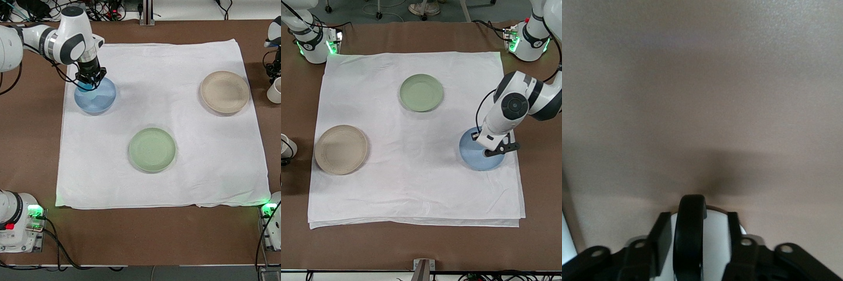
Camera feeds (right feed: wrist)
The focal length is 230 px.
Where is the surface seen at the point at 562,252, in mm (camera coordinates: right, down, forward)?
(-132, 106, 219)

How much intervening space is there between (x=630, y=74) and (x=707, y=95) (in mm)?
50

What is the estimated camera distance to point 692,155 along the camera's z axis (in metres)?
0.169

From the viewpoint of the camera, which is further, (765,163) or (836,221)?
(836,221)

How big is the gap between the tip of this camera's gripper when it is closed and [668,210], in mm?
42

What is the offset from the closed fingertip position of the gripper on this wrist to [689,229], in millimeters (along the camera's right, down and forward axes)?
(-5, -8, -30)

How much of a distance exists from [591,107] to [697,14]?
3.58 inches

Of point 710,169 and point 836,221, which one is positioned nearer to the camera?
point 710,169

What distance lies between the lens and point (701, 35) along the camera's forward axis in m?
0.130

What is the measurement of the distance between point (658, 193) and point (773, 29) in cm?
14.5

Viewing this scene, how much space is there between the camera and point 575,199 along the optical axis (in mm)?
196

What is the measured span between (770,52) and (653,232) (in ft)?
0.412

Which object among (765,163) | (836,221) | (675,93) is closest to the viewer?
(675,93)

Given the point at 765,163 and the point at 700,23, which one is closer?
the point at 700,23

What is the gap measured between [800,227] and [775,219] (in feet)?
0.086

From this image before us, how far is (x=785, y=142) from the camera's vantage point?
16.0cm

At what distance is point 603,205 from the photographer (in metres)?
0.198

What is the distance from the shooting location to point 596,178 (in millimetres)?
184

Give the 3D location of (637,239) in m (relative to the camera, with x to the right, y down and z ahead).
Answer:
(-0.034, 0.053, 0.121)

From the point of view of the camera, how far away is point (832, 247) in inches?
8.33

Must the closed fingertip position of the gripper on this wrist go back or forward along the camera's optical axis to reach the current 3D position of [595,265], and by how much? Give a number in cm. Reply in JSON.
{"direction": "back", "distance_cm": 6.2}

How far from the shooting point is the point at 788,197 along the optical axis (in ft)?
0.604

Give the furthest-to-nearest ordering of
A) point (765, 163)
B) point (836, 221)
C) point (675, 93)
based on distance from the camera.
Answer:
point (836, 221), point (765, 163), point (675, 93)

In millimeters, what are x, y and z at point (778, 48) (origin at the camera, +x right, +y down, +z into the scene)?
(45, -54, 131)

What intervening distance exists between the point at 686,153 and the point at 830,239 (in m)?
0.163

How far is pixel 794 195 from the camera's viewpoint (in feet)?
0.599

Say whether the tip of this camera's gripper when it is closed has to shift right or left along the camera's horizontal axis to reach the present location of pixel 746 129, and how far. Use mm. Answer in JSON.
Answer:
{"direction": "right", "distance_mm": 33}
